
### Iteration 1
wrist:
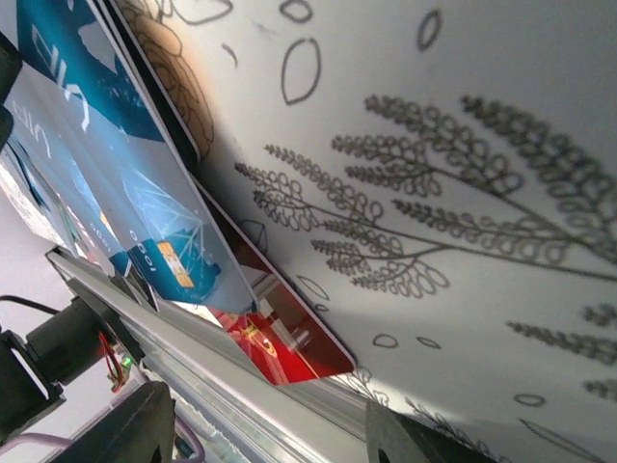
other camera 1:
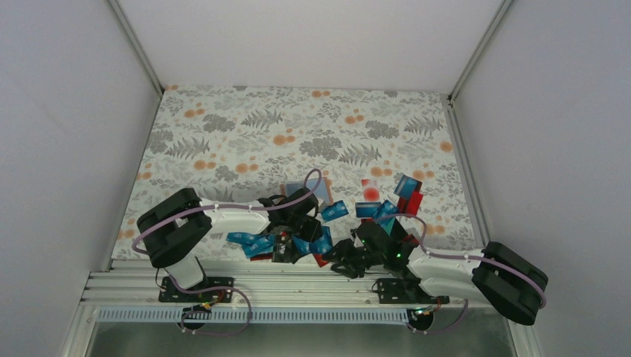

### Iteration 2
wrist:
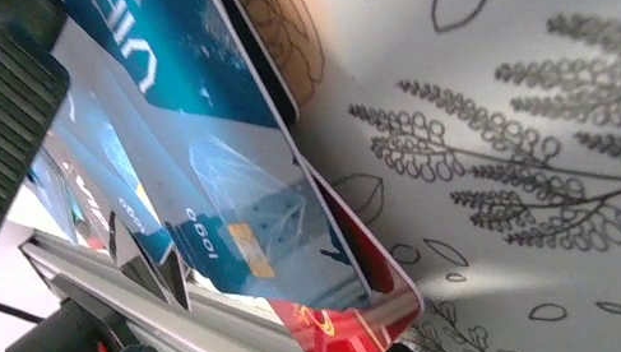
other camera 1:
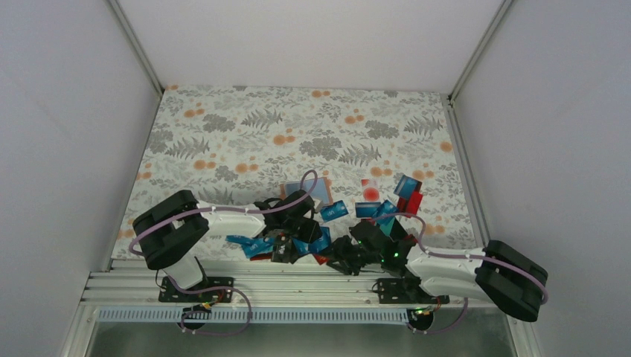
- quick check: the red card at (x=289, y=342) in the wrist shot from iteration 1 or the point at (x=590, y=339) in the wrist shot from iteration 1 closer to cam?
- the point at (x=590, y=339) in the wrist shot from iteration 1
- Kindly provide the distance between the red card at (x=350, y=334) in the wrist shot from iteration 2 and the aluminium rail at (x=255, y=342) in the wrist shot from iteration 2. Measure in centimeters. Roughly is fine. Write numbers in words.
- ten centimetres
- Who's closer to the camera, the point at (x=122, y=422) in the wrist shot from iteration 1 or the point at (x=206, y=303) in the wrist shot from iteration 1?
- the point at (x=122, y=422) in the wrist shot from iteration 1
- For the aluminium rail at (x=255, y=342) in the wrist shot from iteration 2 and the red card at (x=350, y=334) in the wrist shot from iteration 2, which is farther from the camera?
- the aluminium rail
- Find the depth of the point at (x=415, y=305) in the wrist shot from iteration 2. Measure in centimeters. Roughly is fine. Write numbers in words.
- eight centimetres
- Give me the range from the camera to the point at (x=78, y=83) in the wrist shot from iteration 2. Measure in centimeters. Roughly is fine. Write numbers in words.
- twelve centimetres
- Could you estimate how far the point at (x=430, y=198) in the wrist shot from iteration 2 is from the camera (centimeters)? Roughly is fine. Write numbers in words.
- seven centimetres
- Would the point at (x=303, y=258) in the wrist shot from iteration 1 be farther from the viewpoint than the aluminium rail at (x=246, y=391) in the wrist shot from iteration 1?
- no
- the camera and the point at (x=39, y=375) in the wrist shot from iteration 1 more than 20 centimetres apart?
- yes
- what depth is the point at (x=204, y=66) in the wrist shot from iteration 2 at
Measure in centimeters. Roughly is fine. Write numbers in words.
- eight centimetres
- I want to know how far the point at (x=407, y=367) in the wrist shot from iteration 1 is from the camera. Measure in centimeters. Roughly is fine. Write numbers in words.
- six centimetres
